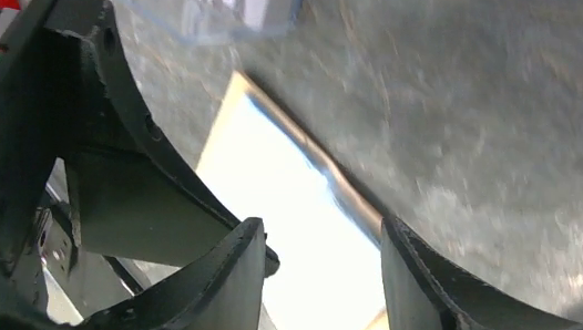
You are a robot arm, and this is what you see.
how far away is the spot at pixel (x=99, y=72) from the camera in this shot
12.8 cm

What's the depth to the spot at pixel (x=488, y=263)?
20.3 cm

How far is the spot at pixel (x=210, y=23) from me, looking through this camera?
25.3 cm

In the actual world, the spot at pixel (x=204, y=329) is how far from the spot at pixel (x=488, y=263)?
16.3 cm

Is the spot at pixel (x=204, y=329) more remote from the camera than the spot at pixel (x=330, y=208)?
No

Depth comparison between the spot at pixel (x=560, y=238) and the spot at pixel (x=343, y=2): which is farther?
The spot at pixel (x=343, y=2)

